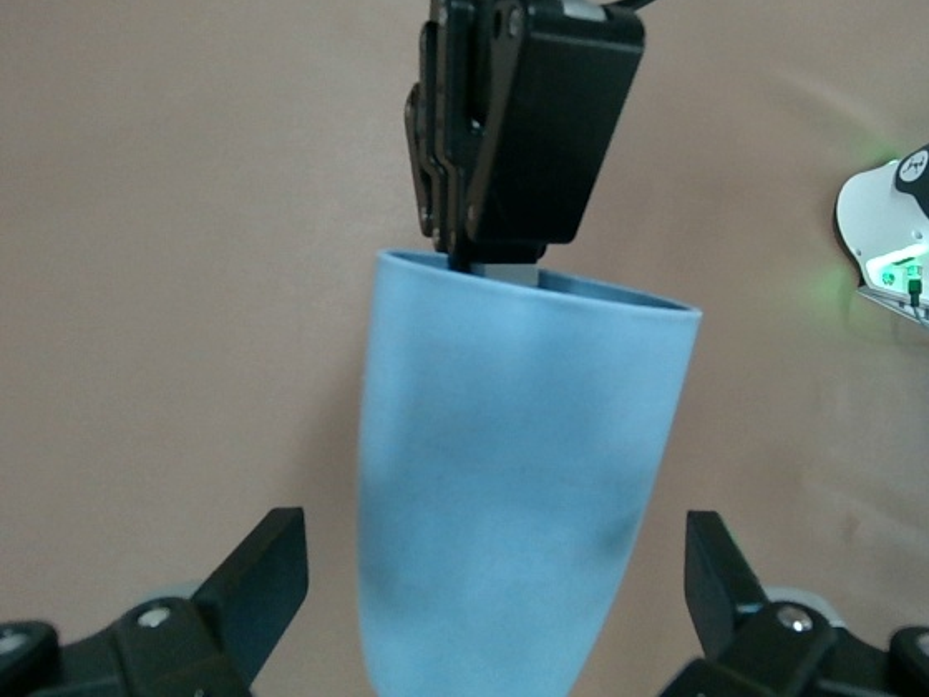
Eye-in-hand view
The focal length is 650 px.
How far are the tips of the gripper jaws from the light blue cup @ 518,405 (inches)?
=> Approx. 1.9 in.
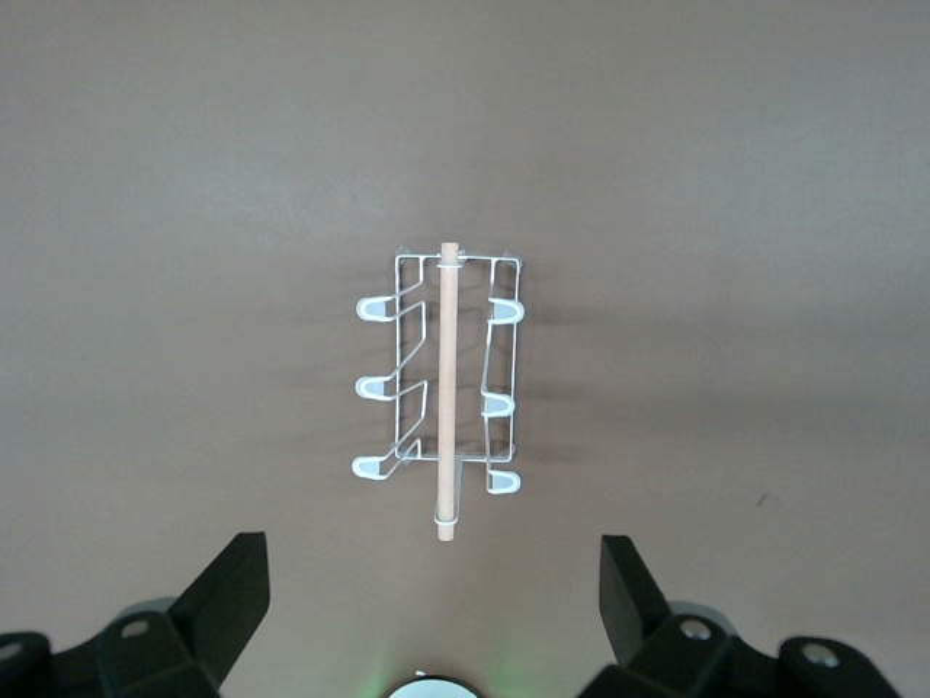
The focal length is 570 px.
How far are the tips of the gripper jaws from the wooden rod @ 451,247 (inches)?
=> Approx. 12.0 in.
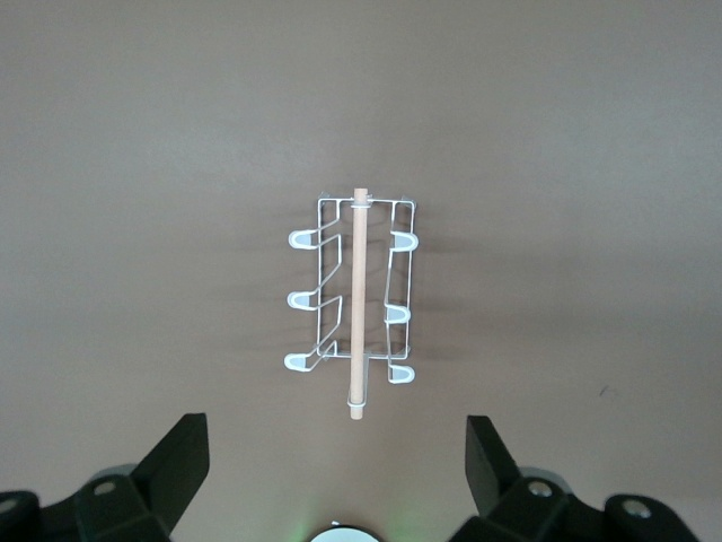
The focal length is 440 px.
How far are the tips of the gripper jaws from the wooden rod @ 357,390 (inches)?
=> Approx. 12.4 in.
